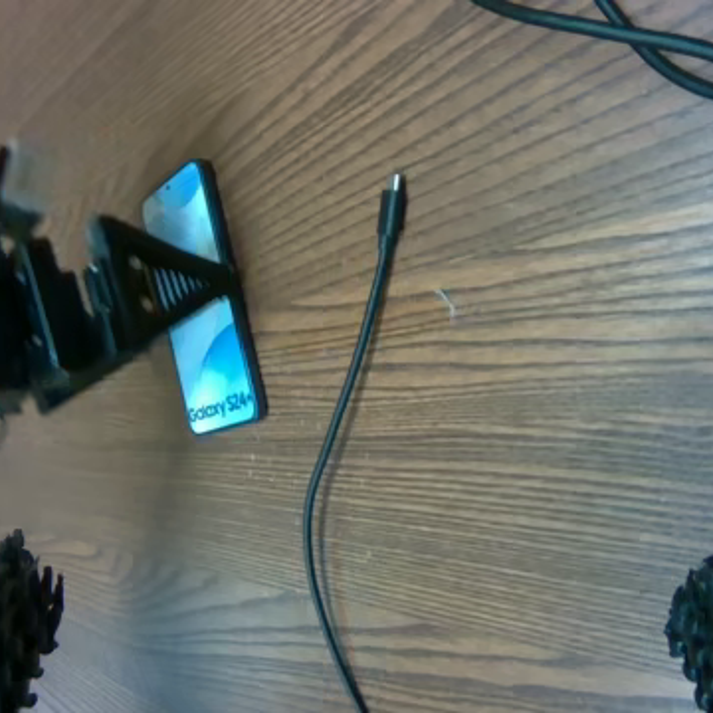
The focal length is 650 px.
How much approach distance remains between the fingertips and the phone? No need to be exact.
11 inches.

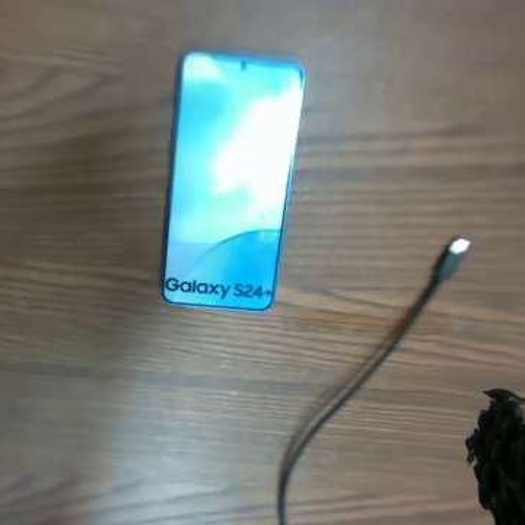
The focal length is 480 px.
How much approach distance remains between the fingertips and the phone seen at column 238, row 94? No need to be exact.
9 inches.

